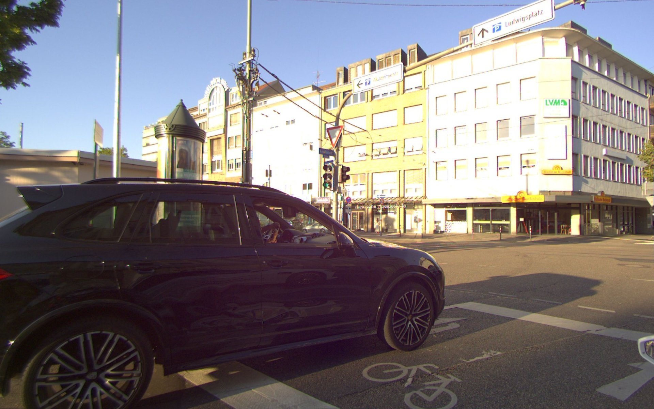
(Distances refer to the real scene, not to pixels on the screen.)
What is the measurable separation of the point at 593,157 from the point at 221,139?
45569 millimetres

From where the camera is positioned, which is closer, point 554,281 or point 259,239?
point 259,239

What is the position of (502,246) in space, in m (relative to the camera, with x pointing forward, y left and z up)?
(15.46, -7.99, -1.77)

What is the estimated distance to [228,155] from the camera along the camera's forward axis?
166 ft

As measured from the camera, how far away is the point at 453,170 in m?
31.7

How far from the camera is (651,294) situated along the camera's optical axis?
6290 millimetres

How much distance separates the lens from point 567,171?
90.0 feet

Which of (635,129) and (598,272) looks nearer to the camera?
(598,272)

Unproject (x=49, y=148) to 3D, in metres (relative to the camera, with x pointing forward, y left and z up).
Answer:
(14.25, 11.88, 2.37)

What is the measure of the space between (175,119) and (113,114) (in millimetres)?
3714

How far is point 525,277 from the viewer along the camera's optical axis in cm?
777

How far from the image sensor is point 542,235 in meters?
25.8

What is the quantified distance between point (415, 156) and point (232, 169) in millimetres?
27999

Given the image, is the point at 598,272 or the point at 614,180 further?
the point at 614,180

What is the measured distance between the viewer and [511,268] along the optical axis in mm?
9324

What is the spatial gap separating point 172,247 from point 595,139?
3793 centimetres

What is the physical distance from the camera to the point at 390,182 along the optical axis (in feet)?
117

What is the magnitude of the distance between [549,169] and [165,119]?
28.3 m

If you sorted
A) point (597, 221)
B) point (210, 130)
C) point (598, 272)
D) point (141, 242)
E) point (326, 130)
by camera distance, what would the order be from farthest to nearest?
1. point (210, 130)
2. point (597, 221)
3. point (326, 130)
4. point (598, 272)
5. point (141, 242)

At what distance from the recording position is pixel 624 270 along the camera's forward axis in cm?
878

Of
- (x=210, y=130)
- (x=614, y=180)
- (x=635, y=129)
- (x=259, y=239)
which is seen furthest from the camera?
(x=210, y=130)

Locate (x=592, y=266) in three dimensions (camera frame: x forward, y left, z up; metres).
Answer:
(9.51, -7.47, -1.62)

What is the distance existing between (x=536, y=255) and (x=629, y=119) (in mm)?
33670
